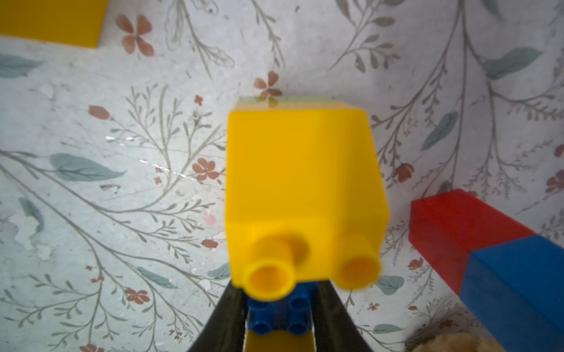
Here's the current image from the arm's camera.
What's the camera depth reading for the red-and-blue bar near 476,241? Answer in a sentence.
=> By my estimate, the red-and-blue bar near 476,241 is 9.3 centimeters from the camera.
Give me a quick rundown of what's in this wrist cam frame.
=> Several toy building blocks are over a pale surface with a leafy floral print. A blurry yellow block fills the center, with dark gripper fingers and some blue and yellow pieces below it. There's a red and blue piece at the right and part of another yellow one in the top left corner.
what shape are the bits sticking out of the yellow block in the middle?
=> They're short round studs, like little cylinders.
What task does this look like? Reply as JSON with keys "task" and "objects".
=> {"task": "handling or stacking toy building blocks", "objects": ["yellow blocks", "blue blocks", "red block"]}
